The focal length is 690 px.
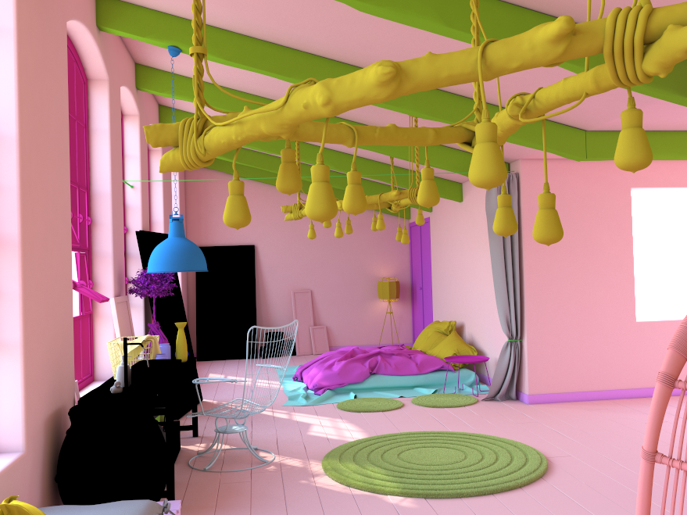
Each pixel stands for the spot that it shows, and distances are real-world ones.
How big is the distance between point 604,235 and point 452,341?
275 cm

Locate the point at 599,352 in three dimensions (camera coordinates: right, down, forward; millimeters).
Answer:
(3108, 1146, 8351)

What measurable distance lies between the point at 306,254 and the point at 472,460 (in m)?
8.59

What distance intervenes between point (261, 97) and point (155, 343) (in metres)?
3.50

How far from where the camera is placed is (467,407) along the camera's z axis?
814cm

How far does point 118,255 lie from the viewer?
6.74m

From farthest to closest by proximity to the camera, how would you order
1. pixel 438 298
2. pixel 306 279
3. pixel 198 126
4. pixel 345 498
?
pixel 306 279 → pixel 438 298 → pixel 345 498 → pixel 198 126

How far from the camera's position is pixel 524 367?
327 inches

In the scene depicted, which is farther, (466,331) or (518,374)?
(466,331)

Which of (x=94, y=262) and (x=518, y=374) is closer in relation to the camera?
(x=94, y=262)

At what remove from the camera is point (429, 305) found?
12.8m

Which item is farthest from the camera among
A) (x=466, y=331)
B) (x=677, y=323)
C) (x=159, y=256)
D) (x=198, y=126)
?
(x=466, y=331)

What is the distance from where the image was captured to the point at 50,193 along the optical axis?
4.53 metres

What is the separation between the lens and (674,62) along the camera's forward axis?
1.69m

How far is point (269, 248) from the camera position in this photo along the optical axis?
13865 millimetres

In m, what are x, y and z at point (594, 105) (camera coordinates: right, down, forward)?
(2.14, -1.30, 5.88)

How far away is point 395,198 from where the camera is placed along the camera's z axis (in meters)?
7.37

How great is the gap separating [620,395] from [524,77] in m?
4.58

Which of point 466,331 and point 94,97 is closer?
point 94,97

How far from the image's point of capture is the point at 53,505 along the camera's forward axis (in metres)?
4.41

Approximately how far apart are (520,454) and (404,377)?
12.1 feet

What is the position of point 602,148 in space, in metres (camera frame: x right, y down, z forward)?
(2.48, -1.05, 6.61)

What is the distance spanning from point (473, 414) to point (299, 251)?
6.87m
